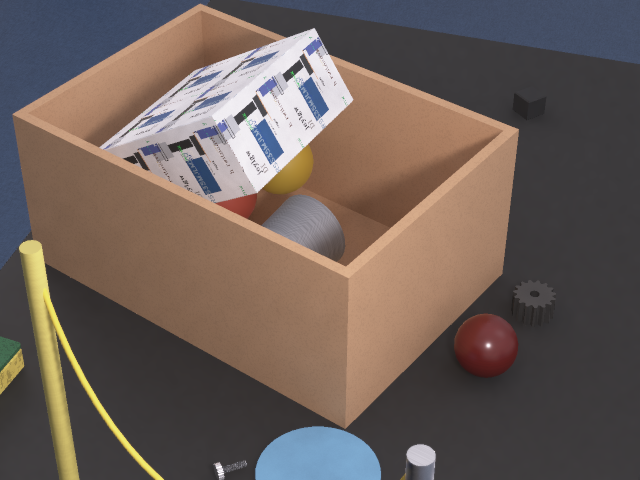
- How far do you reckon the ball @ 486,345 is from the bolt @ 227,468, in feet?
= 0.8
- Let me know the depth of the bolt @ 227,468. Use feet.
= 3.6
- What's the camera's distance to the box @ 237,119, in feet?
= 3.8
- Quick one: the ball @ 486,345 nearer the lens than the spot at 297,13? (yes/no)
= yes
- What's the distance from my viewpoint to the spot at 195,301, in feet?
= 3.9
